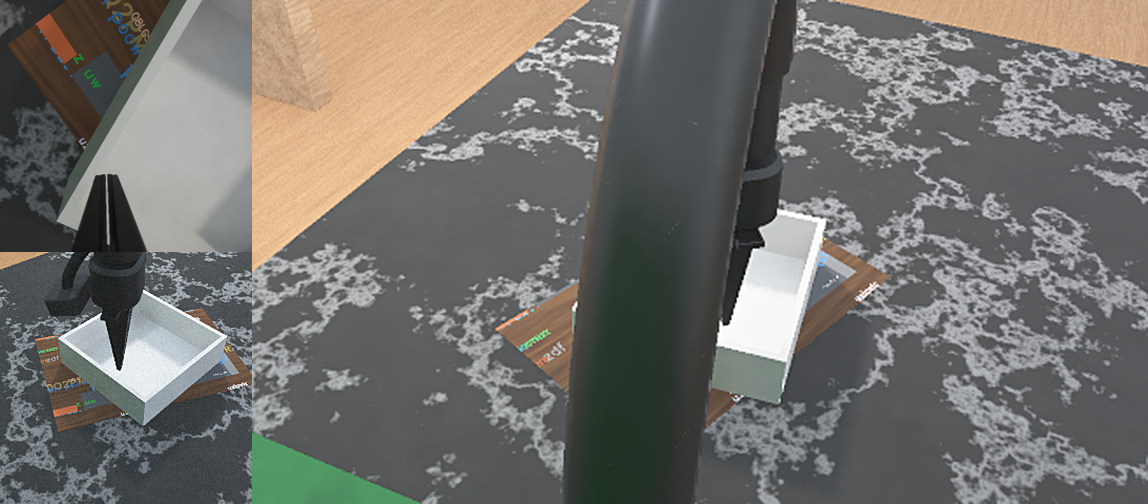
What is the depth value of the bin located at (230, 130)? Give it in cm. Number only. 18.8
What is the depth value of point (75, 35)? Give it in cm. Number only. 15.3
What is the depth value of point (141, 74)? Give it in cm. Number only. 11.8
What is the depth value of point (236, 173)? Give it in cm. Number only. 20.3
